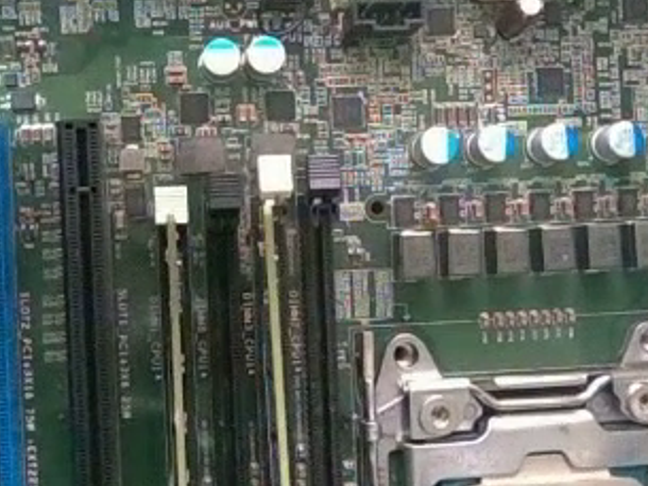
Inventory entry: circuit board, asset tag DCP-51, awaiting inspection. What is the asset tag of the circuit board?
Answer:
DCP-51
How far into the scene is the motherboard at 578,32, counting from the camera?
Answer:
19.6 cm
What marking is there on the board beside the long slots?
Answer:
There is small, pale printed lettering running along the slots.
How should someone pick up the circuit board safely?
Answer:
Hold it by the edges
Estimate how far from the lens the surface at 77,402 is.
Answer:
17.0 cm
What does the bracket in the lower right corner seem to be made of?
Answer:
It seems to be made of shiny, silver-coloured metal.
